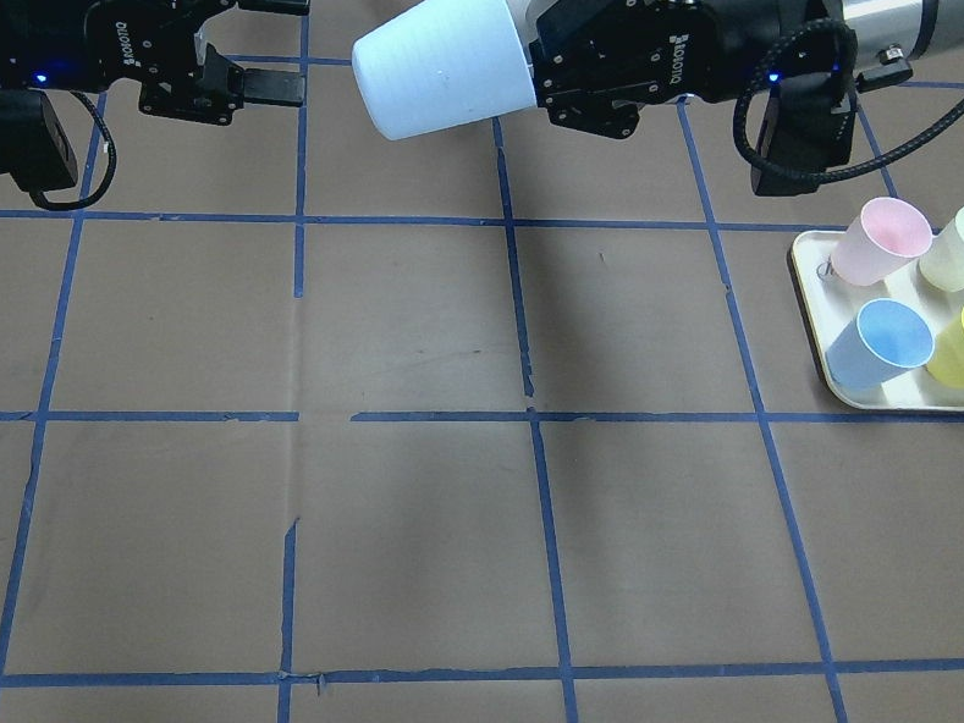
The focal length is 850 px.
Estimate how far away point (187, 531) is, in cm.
79.2
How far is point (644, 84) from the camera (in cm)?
48.0
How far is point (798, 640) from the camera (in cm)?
76.6
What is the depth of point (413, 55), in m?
0.44
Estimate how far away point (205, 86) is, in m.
0.52
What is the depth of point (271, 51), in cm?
109.3
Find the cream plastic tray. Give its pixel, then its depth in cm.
(903, 340), 87.0 cm
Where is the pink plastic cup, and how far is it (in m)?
(887, 235), 0.941 m
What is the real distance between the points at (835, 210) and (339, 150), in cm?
59.0
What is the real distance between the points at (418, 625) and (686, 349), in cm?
40.6
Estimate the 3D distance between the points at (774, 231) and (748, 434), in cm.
26.3
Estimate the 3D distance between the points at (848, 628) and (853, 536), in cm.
8.9
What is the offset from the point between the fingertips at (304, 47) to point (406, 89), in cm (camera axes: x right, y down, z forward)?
5.7, 3.8, -5.3
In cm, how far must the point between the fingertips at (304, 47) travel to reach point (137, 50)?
9.6
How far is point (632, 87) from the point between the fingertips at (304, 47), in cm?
18.9
